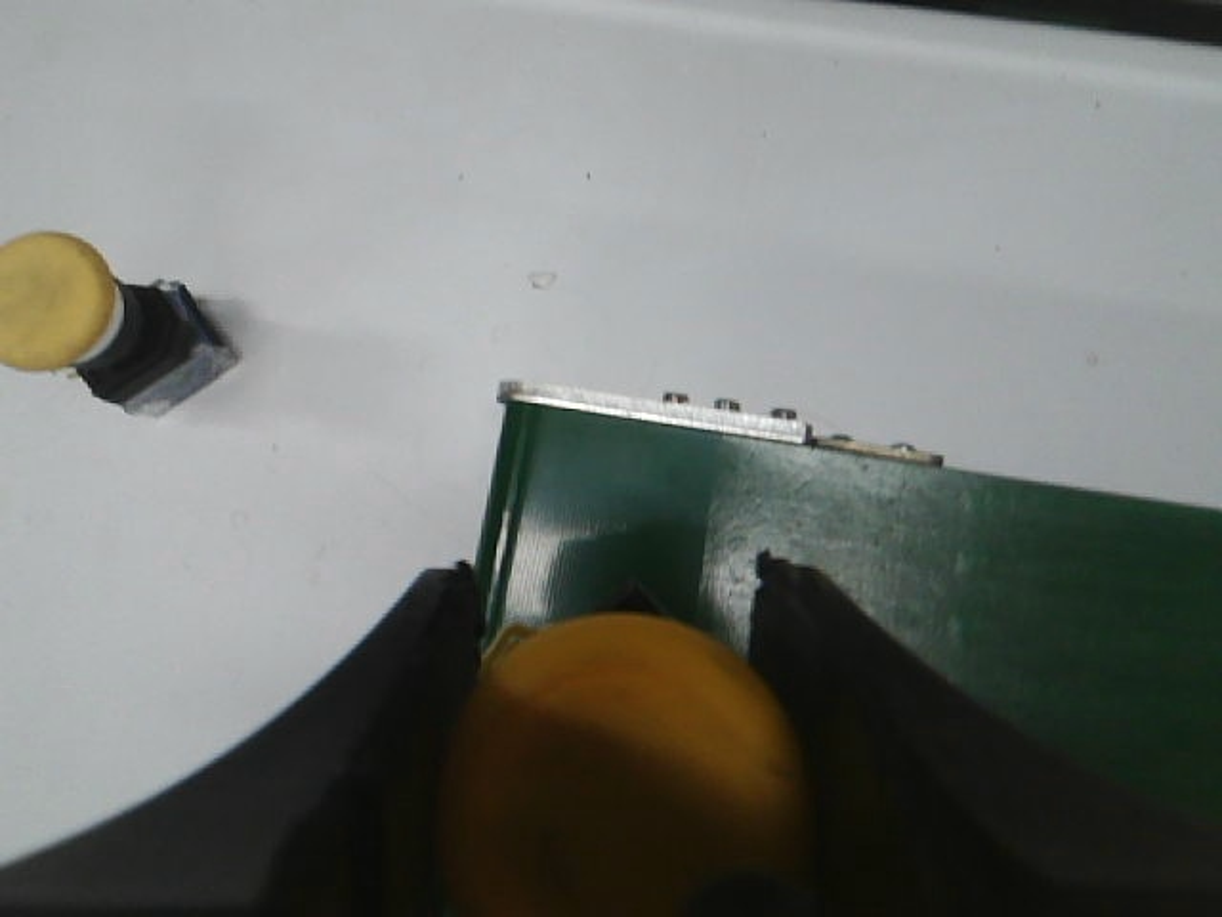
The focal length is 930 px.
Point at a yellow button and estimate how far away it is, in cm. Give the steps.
Pixel: (58, 285)
Opposite edges: (58, 234), (58, 367)
Apparent size = 367 - 234 = 133 px
Physical size: about 3.4 cm
Depth = focal length * physical size / apparent size = 930 * 3.4 / 133 = 23.8 cm
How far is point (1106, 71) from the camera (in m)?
0.332
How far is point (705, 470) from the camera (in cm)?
23.6
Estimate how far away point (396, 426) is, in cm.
30.5
